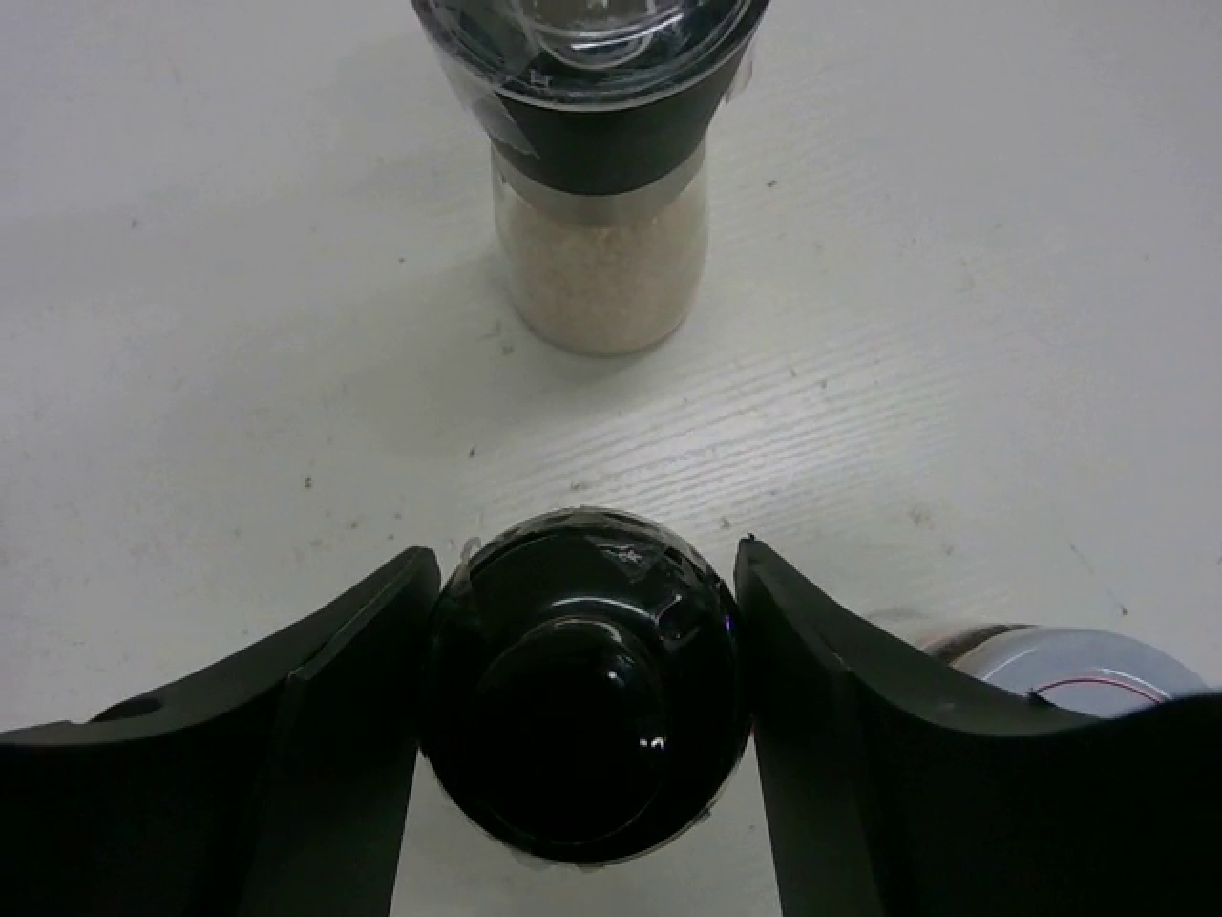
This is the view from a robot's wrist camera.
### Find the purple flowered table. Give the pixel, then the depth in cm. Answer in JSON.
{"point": null, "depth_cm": null}

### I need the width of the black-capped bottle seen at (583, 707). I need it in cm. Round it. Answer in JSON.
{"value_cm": 5}

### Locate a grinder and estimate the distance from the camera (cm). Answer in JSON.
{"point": [596, 230], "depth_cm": 17}

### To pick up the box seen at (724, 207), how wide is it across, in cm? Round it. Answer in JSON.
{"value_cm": null}

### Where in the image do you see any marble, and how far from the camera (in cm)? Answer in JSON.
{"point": null, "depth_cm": null}

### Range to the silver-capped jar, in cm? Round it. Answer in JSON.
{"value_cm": 13}

